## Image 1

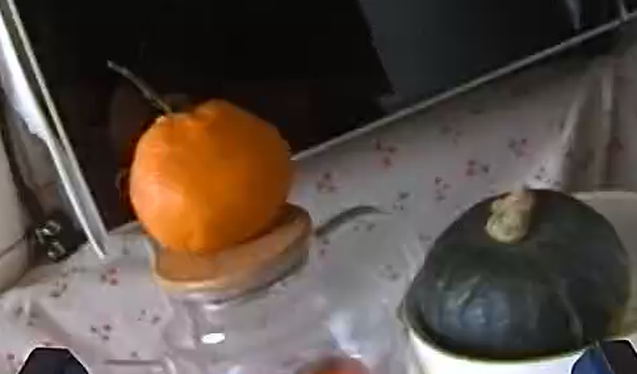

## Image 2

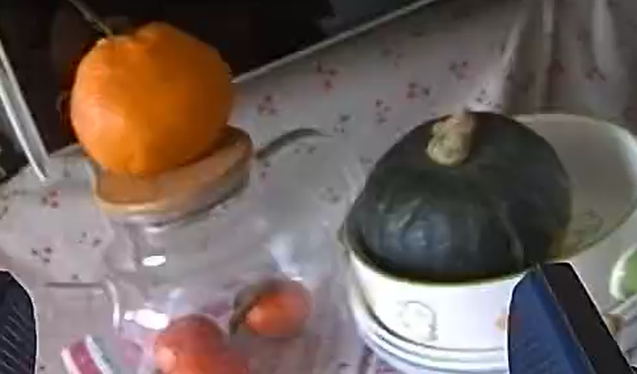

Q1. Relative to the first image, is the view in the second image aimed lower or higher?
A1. lower

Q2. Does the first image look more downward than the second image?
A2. no

